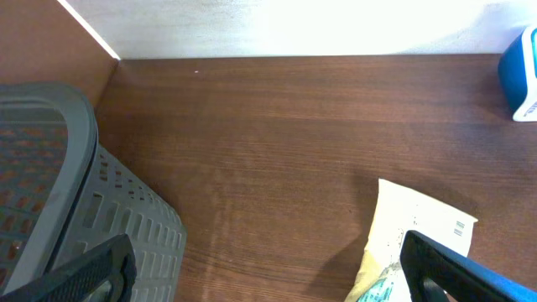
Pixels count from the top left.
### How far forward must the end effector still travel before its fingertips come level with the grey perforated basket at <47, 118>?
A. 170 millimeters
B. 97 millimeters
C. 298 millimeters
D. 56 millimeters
A.

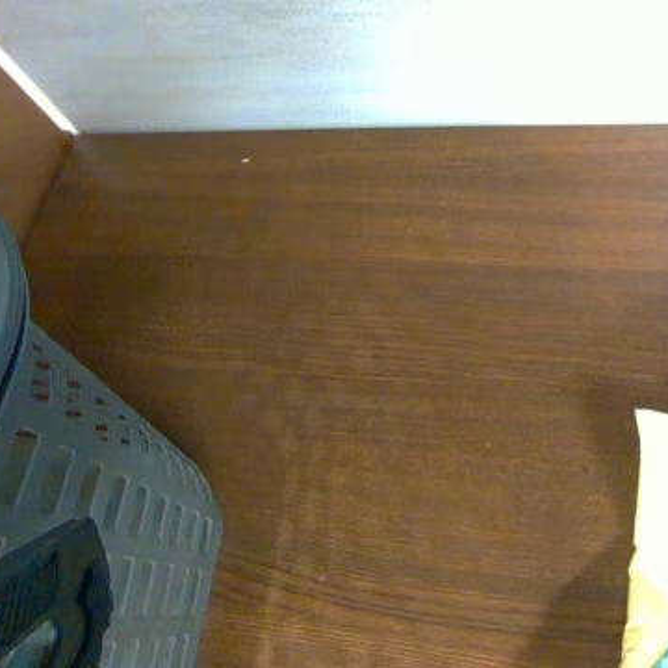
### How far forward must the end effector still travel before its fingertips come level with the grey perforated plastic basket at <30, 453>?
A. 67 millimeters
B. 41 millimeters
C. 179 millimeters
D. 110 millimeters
D.

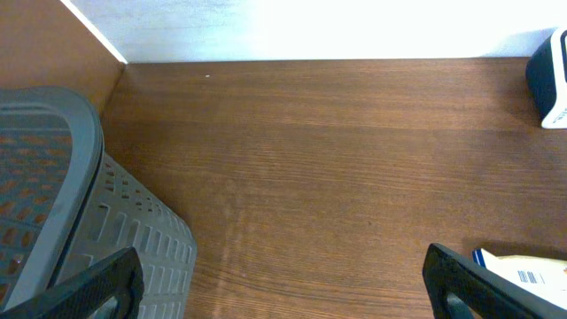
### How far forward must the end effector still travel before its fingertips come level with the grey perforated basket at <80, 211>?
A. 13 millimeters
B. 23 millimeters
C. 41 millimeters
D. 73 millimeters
D.

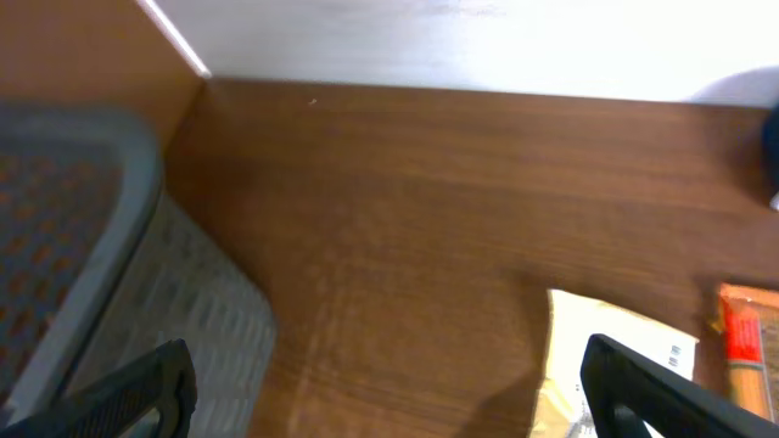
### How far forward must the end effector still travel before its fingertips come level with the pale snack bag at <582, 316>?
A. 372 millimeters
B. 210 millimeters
B.

